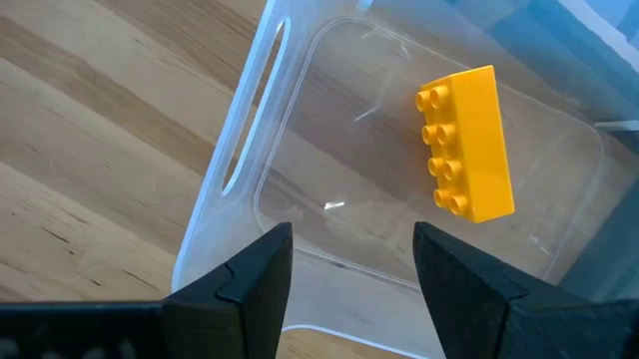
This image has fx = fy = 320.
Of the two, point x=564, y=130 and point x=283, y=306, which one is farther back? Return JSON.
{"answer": "point x=564, y=130"}
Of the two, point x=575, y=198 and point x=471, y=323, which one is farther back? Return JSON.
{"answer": "point x=575, y=198"}
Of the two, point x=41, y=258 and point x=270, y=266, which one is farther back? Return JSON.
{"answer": "point x=41, y=258"}
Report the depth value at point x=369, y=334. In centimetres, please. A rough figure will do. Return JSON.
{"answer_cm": 18}
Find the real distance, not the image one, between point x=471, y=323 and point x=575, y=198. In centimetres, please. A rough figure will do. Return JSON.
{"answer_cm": 16}
